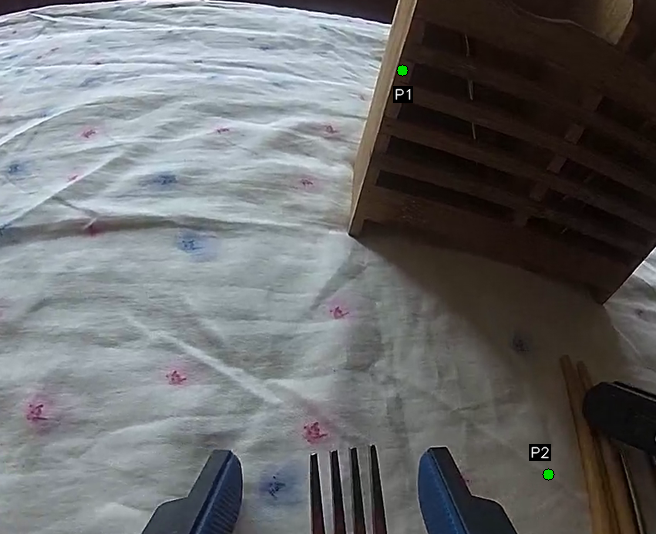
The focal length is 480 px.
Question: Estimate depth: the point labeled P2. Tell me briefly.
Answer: Estimated at 143 millimeters.

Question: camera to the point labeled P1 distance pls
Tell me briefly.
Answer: 153 millimeters, roughly.

